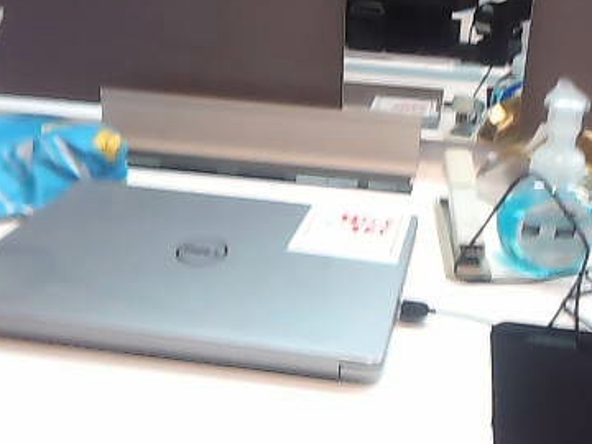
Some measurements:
Figure out whether pixel (568, 43) or the laptop at pixel (180, 262) is nearer the camera.

laptop at pixel (180, 262)

Compute the depth of pixel (476, 351) in camera coordinates. I need it in centimetres. Just the number.

52.0

Estimate the distance from the camera to pixel (229, 273). I need it in centimetres. Just the number.

57.6

